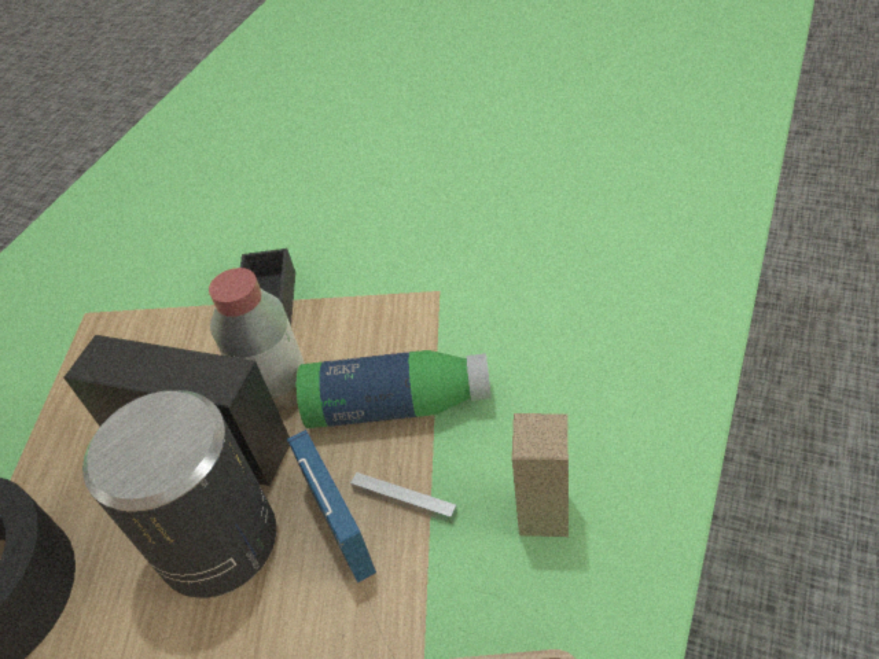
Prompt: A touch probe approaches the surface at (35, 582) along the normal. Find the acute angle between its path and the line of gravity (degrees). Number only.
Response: 90

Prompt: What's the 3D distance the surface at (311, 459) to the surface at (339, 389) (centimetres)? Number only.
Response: 6.1

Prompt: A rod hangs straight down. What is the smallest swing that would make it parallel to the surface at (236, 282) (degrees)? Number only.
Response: 90

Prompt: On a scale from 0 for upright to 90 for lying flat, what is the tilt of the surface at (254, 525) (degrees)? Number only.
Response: 0

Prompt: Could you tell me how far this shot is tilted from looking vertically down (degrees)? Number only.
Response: 43

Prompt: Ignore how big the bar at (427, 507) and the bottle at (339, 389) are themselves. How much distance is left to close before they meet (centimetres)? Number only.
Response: 3.5

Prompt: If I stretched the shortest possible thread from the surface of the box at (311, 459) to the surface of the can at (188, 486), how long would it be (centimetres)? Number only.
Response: 2.6

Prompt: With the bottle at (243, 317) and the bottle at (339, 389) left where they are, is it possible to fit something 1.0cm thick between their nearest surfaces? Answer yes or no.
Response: No

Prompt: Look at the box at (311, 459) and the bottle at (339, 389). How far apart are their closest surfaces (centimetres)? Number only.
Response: 2.7

